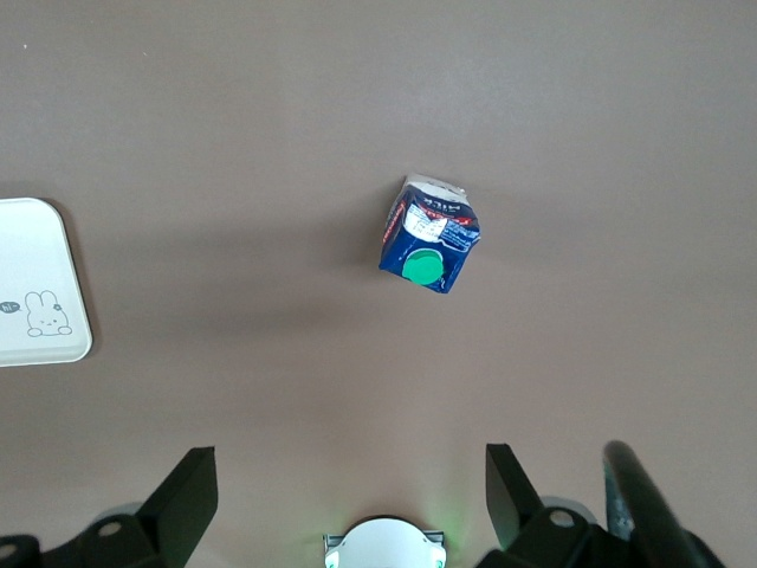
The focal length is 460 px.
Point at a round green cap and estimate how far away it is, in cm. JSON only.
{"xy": [424, 266], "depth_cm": 38.5}
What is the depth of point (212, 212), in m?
0.573
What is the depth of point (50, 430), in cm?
65.9
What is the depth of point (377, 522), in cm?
69.1
